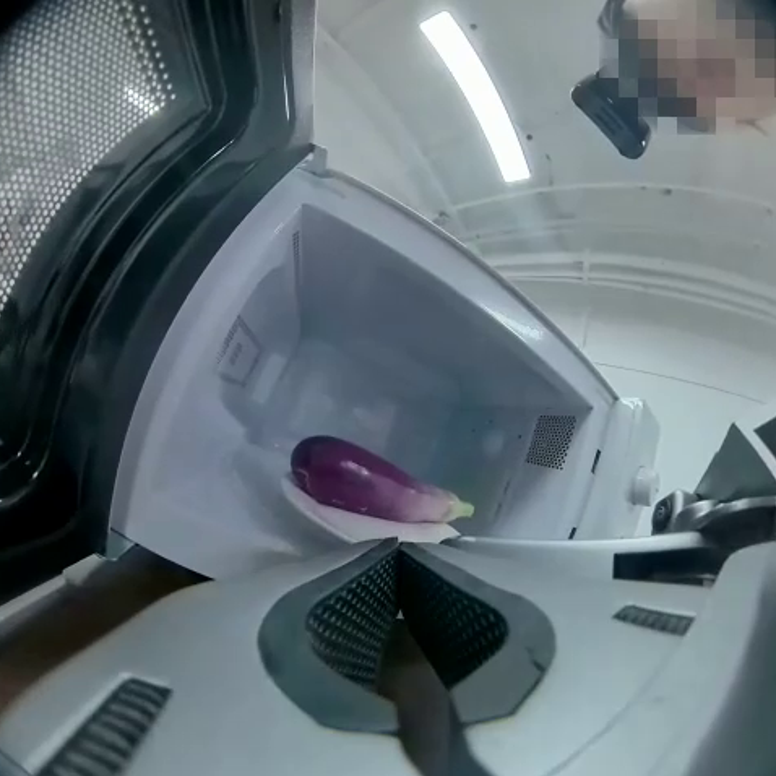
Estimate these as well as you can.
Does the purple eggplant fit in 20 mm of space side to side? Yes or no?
no
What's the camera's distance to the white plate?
151 mm
